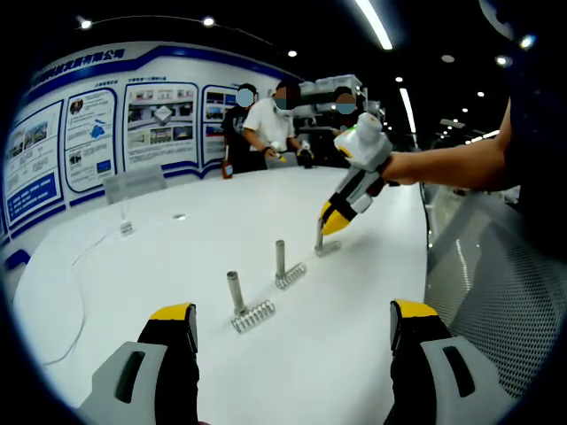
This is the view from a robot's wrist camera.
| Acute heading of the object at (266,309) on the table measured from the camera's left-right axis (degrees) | 41 |
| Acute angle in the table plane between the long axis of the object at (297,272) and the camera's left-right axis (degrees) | 41 |
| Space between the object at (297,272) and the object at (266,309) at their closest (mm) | 40 |
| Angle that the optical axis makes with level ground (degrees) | 20 |
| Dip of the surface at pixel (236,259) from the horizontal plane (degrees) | 0 |
